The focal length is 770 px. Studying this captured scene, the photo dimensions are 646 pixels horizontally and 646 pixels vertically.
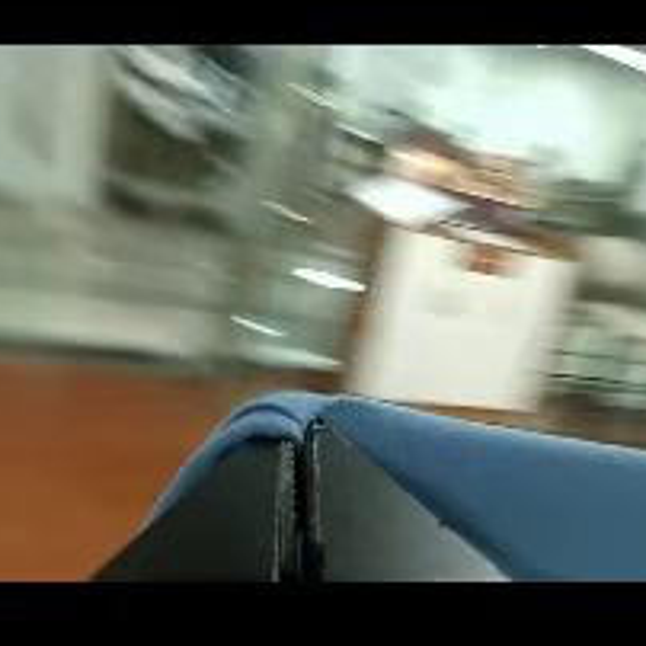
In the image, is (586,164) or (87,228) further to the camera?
(586,164)

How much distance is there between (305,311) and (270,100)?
0.528 metres

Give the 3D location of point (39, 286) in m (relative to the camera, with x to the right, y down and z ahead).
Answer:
(-0.640, -0.083, 1.727)

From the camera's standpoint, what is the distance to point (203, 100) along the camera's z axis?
179.2 centimetres

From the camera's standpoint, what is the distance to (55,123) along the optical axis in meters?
1.681

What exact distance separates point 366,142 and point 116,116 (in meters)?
0.617

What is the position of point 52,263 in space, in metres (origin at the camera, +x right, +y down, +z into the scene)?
(-0.615, -0.135, 1.737)

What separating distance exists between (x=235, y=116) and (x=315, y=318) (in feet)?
1.763

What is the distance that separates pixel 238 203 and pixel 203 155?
143 millimetres

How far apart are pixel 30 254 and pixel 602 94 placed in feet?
5.115

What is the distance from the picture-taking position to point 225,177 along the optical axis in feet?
6.097

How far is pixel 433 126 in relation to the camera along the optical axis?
6.564ft

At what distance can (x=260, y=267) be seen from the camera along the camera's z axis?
6.322 ft

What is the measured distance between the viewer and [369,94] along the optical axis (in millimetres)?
1927

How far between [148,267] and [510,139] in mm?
1017

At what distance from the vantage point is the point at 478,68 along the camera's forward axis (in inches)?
78.96

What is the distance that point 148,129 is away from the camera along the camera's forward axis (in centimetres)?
176.4

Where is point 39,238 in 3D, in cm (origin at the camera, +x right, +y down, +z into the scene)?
(-63.7, -19.1, 171.7)

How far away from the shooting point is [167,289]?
6.076ft
